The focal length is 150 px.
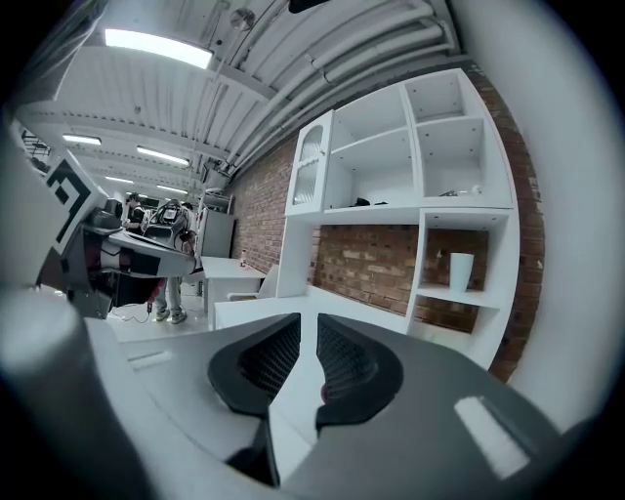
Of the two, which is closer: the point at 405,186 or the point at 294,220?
the point at 405,186

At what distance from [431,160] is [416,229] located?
34.7 centimetres

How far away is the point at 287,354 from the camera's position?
0.292ft

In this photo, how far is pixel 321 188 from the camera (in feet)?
2.221

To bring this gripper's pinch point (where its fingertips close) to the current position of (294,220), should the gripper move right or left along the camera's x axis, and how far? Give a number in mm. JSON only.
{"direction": "left", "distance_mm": 105}

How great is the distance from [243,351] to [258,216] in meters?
2.041

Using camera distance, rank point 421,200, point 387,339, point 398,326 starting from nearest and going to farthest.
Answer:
point 387,339 < point 421,200 < point 398,326

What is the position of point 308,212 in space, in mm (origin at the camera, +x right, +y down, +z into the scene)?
(-20, -168, 726)

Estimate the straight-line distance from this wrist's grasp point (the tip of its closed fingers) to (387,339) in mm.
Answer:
61

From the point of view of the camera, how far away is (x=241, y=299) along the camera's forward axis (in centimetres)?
126.5

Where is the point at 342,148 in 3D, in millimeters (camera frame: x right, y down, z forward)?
(145, -467, 629)

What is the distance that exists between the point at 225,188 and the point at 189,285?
2875 mm

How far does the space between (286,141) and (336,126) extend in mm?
1284

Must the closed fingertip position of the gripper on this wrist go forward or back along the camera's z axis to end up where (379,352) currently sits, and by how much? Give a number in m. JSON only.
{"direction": "back", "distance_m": 0.044}

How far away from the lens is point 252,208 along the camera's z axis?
211.3 cm

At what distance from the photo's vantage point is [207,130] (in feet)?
6.183

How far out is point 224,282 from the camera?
116.5 centimetres

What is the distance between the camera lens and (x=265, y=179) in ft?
6.363

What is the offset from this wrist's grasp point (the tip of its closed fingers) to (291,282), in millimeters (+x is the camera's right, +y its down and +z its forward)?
(-128, 188, 838)

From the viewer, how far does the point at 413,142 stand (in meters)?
0.400

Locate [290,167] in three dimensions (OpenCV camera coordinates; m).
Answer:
(-0.239, -0.870, 1.515)

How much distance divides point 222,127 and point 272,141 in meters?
1.072

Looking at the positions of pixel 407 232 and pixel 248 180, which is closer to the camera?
pixel 407 232

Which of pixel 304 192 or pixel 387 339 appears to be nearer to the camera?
pixel 387 339

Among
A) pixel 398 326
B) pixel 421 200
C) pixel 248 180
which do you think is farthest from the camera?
pixel 248 180

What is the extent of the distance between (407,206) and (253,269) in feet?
5.649

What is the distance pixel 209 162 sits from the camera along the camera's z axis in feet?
9.447
